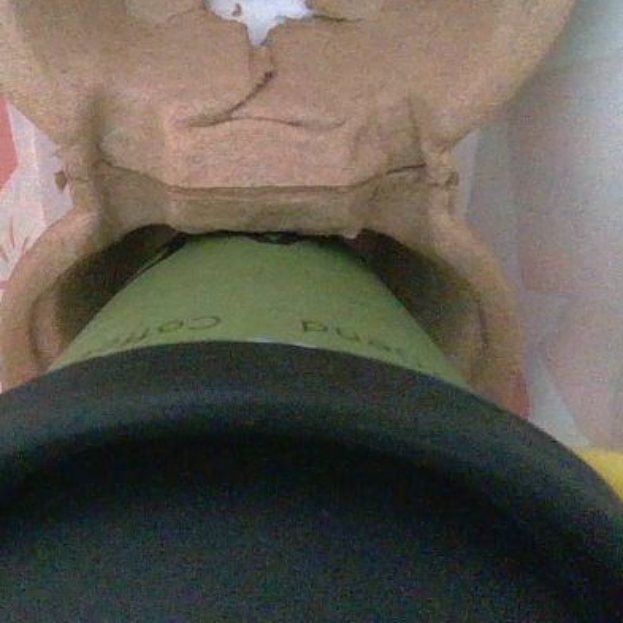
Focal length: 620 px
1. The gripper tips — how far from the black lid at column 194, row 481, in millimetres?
37 millimetres
